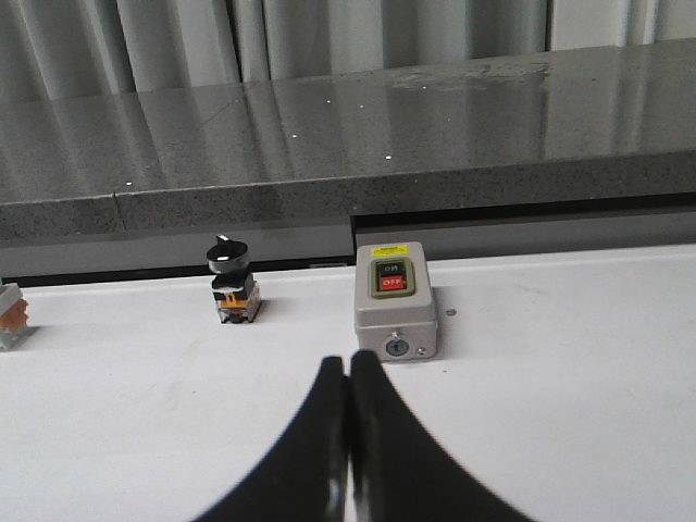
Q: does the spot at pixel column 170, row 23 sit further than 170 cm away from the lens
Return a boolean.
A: false
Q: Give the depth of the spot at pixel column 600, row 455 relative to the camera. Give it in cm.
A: about 31 cm
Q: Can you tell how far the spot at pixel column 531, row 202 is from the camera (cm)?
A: about 48 cm
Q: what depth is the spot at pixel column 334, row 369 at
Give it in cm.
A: about 10 cm
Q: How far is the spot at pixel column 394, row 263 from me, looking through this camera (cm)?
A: about 42 cm
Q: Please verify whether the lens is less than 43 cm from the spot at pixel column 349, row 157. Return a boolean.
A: false
